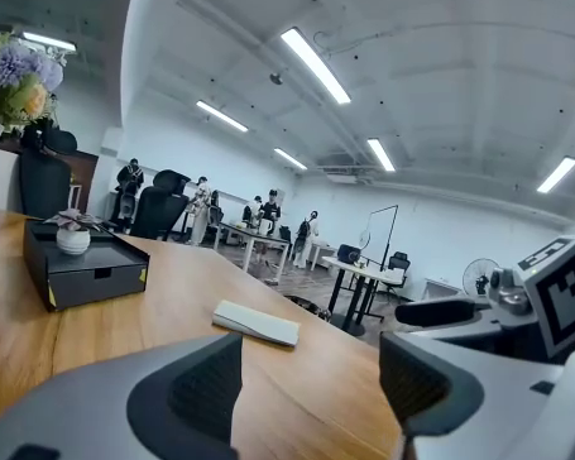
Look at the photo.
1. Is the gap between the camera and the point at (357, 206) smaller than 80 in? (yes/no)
No.
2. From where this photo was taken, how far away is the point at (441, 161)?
Looks like 3751 mm.
